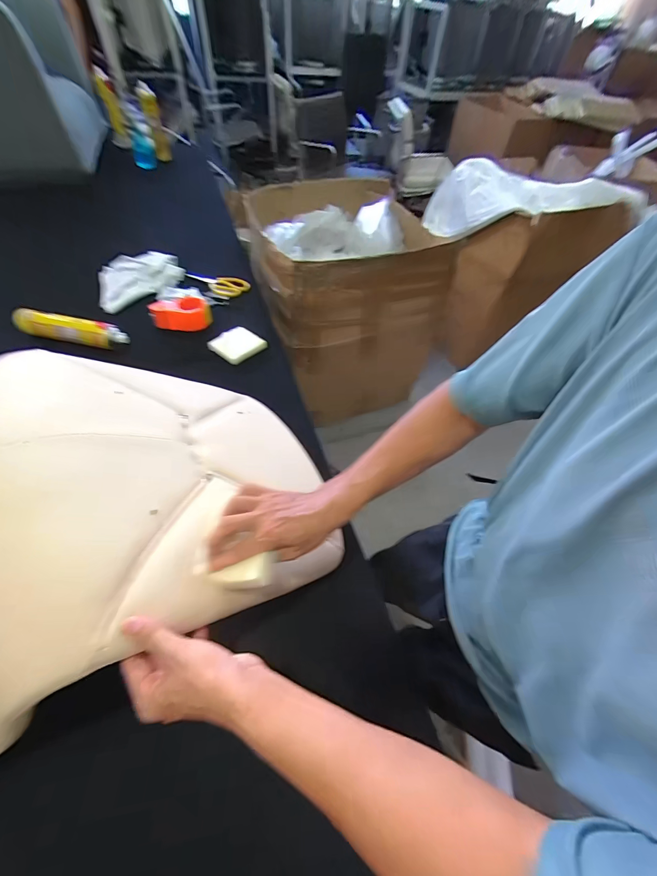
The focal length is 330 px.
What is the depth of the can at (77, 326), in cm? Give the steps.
Endpoints: (11, 319), (130, 340)
True span ≈ 31.5 cm
Apparent span = √((130 - 11)² + (340 - 319)²) = 121 px
Depth = focal length × true span / apparent span = 330 × 31.5 / 121 = 85.9 cm
